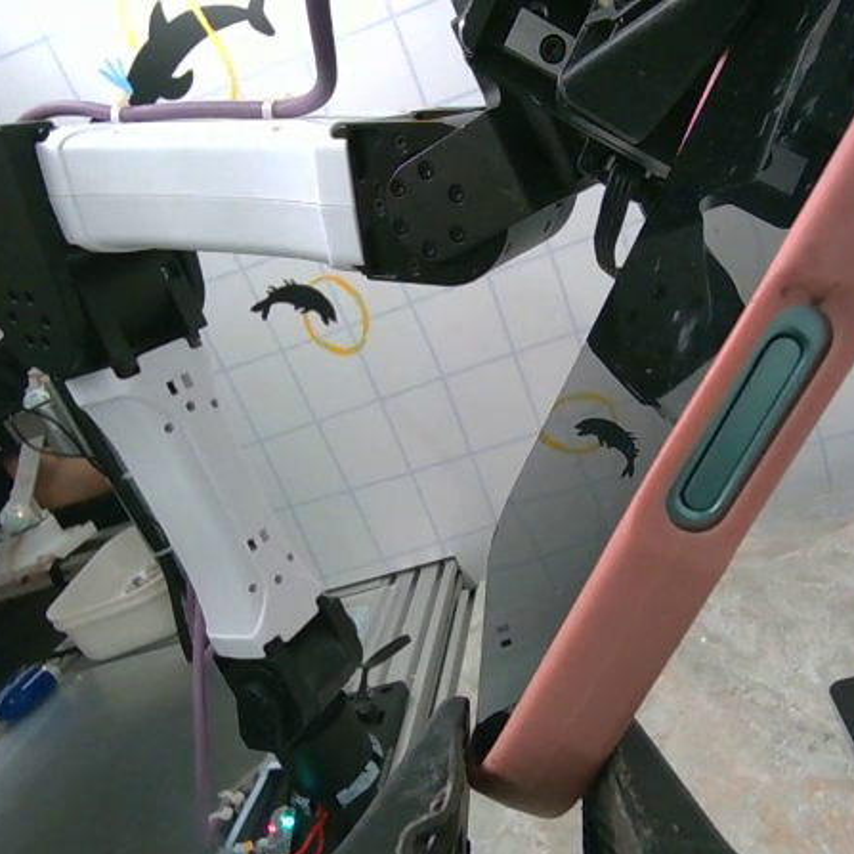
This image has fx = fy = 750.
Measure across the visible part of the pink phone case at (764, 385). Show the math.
Actual size ≈ 1.1 cm
Edge pixels: (716, 354), (818, 419)
Apparent size = √((818 − 716)² + (419 − 354)²) = 121 px
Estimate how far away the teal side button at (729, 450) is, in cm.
6.4
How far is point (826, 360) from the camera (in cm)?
6.3
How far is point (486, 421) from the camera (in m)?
0.775
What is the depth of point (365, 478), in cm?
80.7
